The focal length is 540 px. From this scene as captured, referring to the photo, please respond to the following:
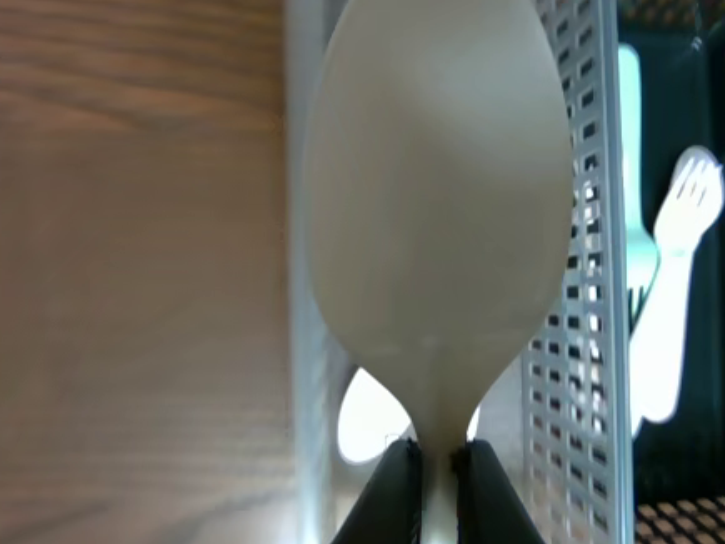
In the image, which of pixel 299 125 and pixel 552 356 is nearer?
pixel 552 356

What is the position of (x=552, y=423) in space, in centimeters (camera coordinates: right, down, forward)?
(9.2, 7.3, 25.2)

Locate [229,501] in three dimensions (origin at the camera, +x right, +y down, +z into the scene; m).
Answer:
(-0.065, 0.114, 0.276)

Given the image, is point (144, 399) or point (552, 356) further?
point (144, 399)

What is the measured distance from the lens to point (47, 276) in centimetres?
27.6

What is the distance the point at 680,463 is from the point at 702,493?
2.2cm

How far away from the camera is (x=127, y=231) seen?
0.278m

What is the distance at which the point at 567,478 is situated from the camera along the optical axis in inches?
9.41

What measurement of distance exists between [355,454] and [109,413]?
0.120 meters

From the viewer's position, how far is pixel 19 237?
27.6cm

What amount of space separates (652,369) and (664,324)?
2.5cm

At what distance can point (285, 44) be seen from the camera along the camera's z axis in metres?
0.286

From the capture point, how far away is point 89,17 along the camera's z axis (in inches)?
11.06

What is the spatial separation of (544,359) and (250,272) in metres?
0.154

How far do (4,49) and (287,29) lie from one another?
13.1cm

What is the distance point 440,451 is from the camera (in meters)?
0.091

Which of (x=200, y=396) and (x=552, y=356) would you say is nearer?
(x=552, y=356)

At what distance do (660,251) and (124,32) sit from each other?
0.297 m

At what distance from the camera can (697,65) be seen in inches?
11.25

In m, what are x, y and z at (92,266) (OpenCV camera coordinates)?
(-0.128, -0.003, 0.277)

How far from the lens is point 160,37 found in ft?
0.927
